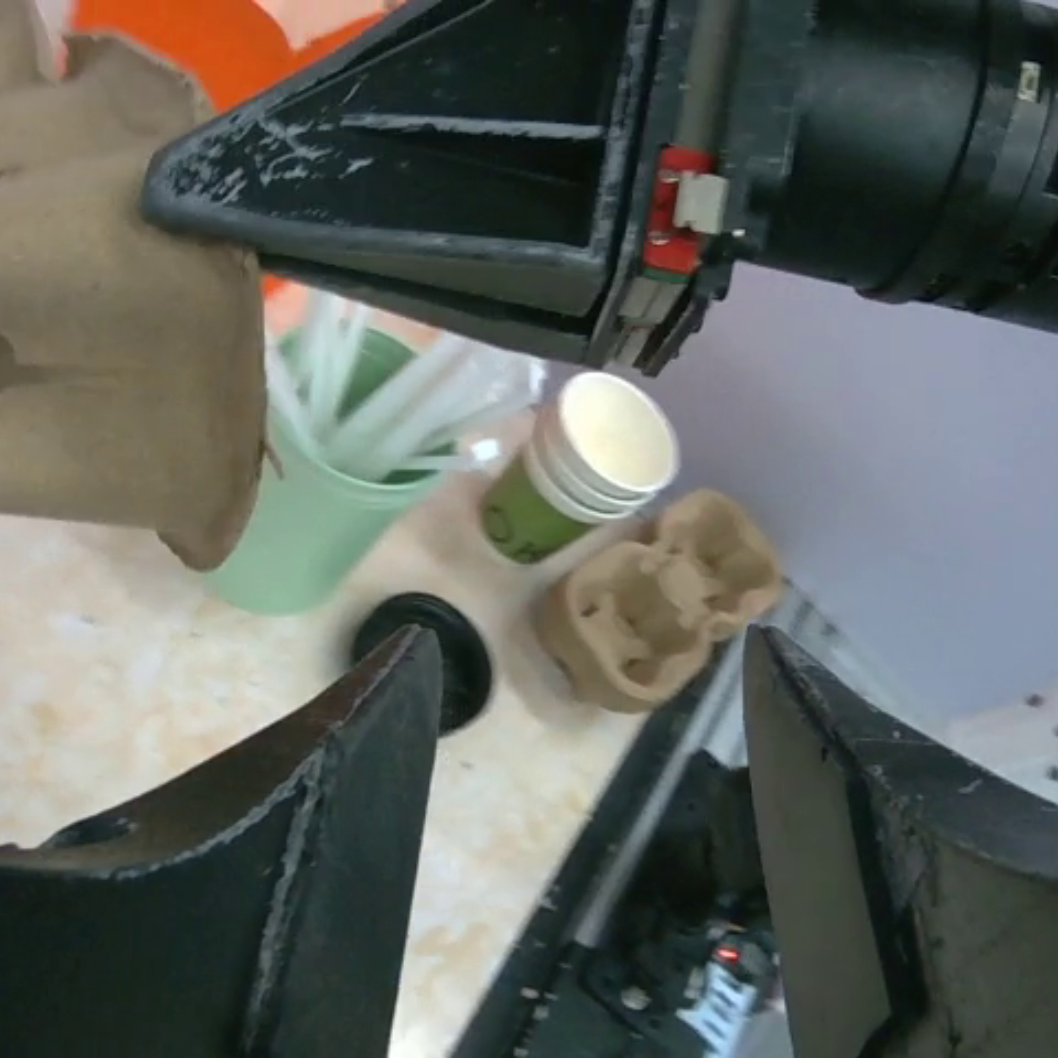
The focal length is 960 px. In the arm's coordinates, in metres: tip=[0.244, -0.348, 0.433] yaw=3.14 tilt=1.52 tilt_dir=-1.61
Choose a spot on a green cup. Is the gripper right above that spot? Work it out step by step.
Green cup: pixel (322, 516)
Where the gripper would land: (98, 1028)
Offset right in the image ≈ 0.025 m
Offset up in the image ≈ 0.226 m
Image right, in the arm's axes = (cos(yaw), sin(yaw)) = (cos(3.14), sin(3.14)) = (-1.000, 0.002)
Image up, in the arm's axes = (-sin(yaw), cos(yaw)) = (-0.002, -1.000)
Move = offset right * image right + offset up * image up = 0.025 * (-1.000, 0.002) + 0.226 * (-0.002, -1.000) = (-0.025, -0.226) m
Goal = tip + move = (0.244, -0.348) + (-0.025, -0.226) = (0.219, -0.574) m
Distance to move = sqrt((-0.025)^2 + (-0.226)^2) = 0.227 m
Lined up (within 0.02 m)? 0.227 >= 0.02, so no
